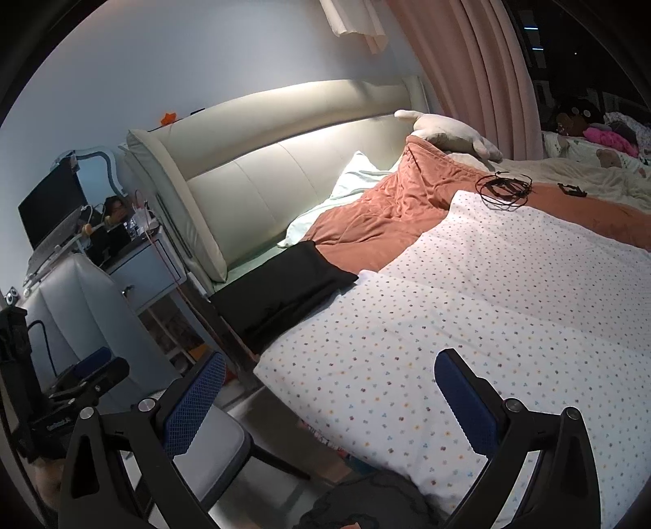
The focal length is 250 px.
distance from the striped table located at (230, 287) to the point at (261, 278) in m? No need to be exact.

Not visible

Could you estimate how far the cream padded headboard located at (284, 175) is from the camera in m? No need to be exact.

0.99

